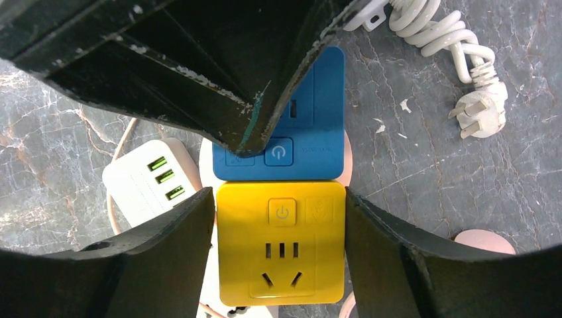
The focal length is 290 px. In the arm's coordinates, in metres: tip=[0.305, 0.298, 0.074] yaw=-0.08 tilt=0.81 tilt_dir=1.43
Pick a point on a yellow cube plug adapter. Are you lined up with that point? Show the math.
Yellow cube plug adapter: at (281, 245)
Going straight down, the gripper lands at: (276, 192)
Offset right in the image ≈ 0.001 m
Offset up in the image ≈ -0.020 m
Image right, in the arm's axes = (cos(yaw), sin(yaw)) = (cos(-0.08), sin(-0.08)) = (0.997, -0.080)
Image up, in the arm's axes = (-sin(yaw), cos(yaw)) = (0.080, 0.997)
Move = offset right × image right + offset up × image up = 0.001 × (0.997, -0.080) + (-0.020) × (0.080, 0.997) = (-0.001, -0.020) m
Target = tip + move = (0.305, 0.298) + (-0.001, -0.020) = (0.304, 0.278) m
Length of the move = √((-0.001)² + (-0.020)²) = 0.02002 m
Lined up (within 0.02 m)? 0.02002 ≥ 0.02, so no
